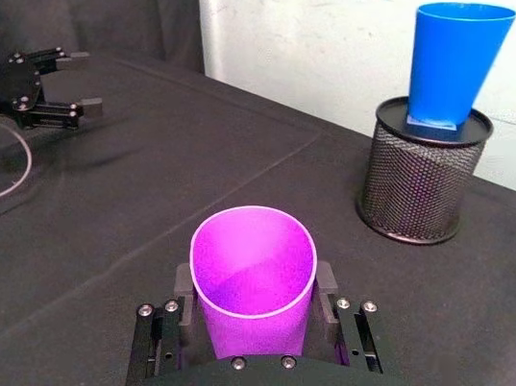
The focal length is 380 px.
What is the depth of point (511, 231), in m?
0.321
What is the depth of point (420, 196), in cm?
29.2
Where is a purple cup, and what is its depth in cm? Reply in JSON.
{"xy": [253, 253], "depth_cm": 17.4}
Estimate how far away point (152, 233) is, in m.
0.340
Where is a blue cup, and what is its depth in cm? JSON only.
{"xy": [458, 36], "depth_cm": 25.0}
